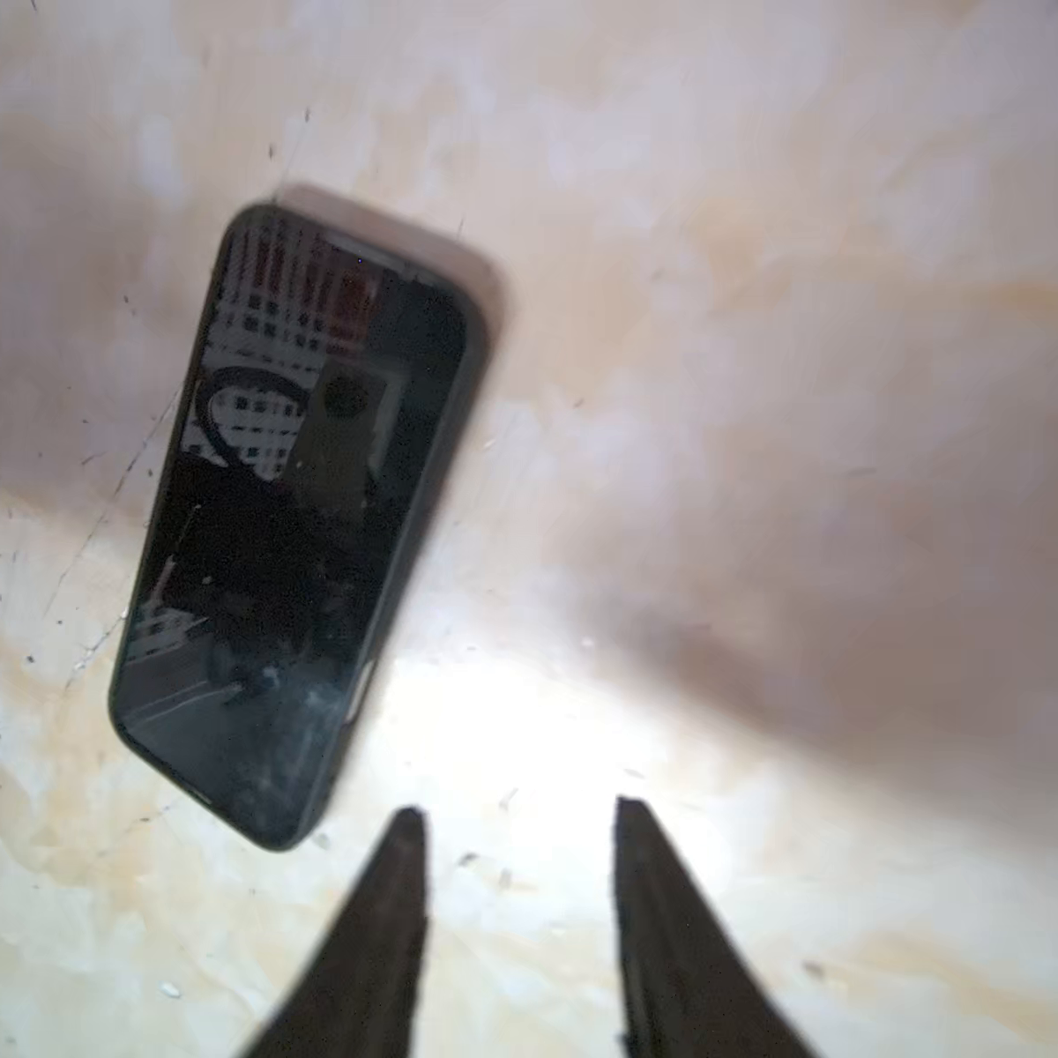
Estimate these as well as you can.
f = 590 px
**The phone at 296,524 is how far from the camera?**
0.153m

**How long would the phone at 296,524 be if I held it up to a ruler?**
0.160m

